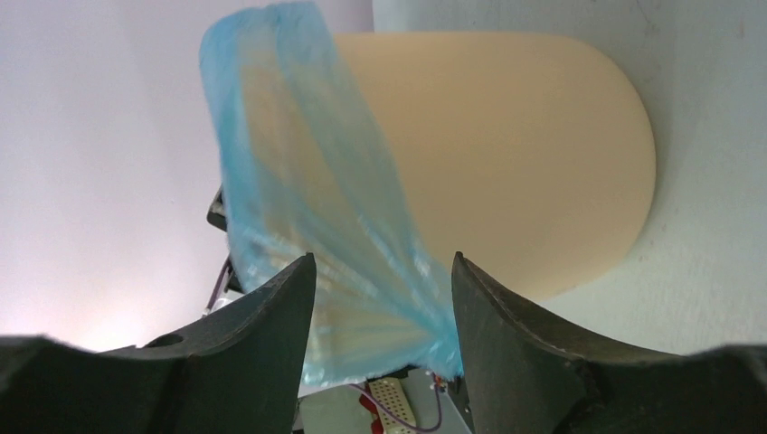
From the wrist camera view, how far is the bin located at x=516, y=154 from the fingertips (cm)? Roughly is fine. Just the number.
11

